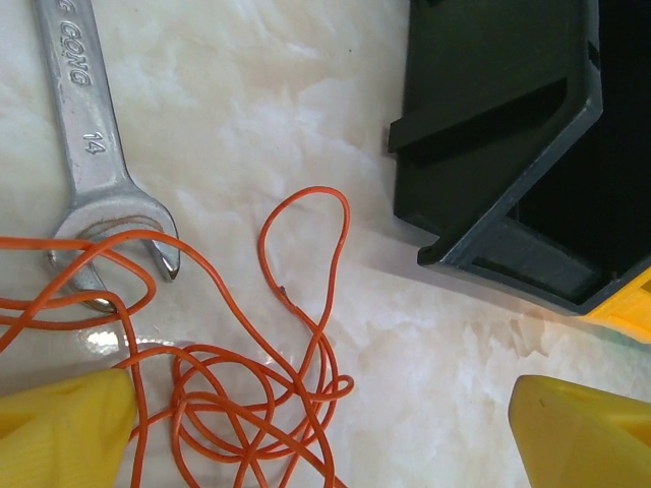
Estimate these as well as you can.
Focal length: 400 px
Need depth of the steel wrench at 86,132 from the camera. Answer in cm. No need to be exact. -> 10
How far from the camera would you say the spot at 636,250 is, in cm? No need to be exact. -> 18
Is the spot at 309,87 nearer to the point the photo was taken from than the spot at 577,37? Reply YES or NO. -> NO
